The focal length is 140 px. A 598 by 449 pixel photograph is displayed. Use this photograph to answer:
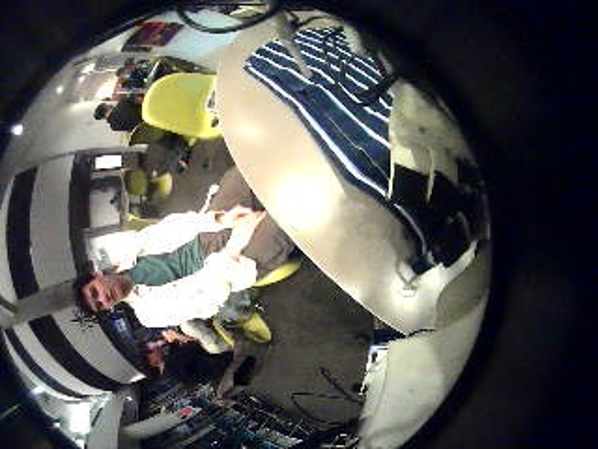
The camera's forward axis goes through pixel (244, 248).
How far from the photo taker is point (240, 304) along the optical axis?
3.746 feet

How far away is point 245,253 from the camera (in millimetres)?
483

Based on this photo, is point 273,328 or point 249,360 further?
point 273,328

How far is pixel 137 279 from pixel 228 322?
925 mm

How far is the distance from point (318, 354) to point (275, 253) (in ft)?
4.063

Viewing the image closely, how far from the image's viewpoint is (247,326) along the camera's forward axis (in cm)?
131.8

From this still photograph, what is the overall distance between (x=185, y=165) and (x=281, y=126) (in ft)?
6.524

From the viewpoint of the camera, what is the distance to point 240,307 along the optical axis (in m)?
1.154

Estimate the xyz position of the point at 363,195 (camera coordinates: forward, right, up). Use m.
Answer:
(0.112, 0.126, 0.056)

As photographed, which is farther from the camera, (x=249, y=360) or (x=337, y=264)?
(x=249, y=360)

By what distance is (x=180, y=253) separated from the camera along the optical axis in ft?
1.967

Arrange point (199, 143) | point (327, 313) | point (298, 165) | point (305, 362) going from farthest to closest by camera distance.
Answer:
point (199, 143) → point (305, 362) → point (327, 313) → point (298, 165)

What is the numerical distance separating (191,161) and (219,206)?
1594 mm

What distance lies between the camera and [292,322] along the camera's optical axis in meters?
1.132

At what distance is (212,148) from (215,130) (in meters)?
0.823

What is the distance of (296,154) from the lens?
0.151 meters

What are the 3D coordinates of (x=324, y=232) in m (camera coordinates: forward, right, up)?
(0.154, 0.097, 0.019)

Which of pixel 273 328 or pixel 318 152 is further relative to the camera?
pixel 273 328

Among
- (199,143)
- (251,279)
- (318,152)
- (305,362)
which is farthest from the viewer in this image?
(199,143)

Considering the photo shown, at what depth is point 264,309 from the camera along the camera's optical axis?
52.27 inches

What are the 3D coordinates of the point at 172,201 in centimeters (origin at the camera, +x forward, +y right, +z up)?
(222.6, -124.0, 84.1)

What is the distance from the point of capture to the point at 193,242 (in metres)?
0.601

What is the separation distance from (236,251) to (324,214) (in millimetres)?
350
